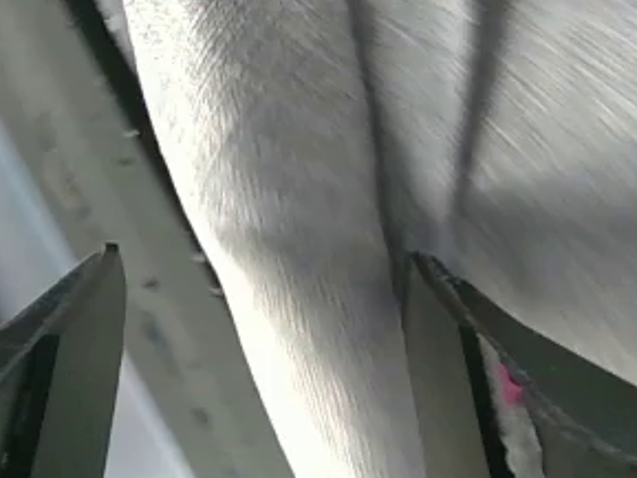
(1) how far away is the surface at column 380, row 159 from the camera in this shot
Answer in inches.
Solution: 6.5 inches
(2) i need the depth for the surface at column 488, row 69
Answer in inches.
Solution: 5.3 inches
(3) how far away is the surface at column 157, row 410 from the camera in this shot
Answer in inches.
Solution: 14.4 inches
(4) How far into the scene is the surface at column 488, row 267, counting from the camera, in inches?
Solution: 6.3 inches
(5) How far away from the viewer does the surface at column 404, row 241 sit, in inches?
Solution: 6.6 inches
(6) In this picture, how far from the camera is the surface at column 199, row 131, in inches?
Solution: 5.8 inches
